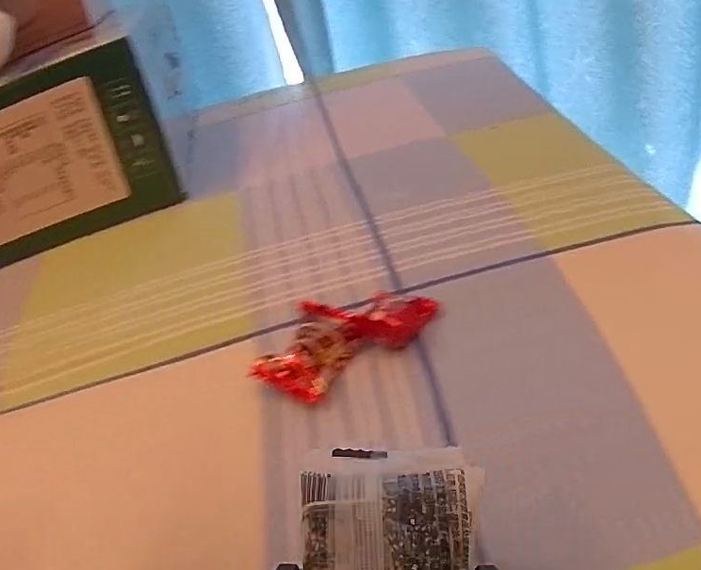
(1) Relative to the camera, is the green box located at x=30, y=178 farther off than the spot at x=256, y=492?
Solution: Yes
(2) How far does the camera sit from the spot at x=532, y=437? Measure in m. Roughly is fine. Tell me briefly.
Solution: The spot at x=532, y=437 is at a depth of 0.25 m.
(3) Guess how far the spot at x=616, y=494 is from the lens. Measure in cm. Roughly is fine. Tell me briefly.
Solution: The depth of the spot at x=616, y=494 is 22 cm.
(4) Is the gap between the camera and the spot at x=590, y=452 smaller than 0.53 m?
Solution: Yes
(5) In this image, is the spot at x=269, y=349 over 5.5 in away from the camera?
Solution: Yes
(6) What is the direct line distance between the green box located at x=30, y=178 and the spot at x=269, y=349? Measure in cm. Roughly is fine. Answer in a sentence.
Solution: A straight line from the green box located at x=30, y=178 to the spot at x=269, y=349 would be 25 cm long.
